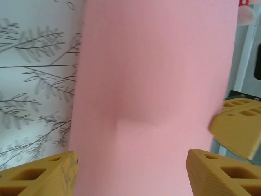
How far ahead of your fingertips is the paper @ (x=155, y=89), counting only the way the gripper faces, in m?
=> 0.044 metres ahead.
Need to align with the paper @ (x=155, y=89): what's my horizontal and vertical correction, in m?
=> Jog 0.018 metres right and 0.025 metres up.
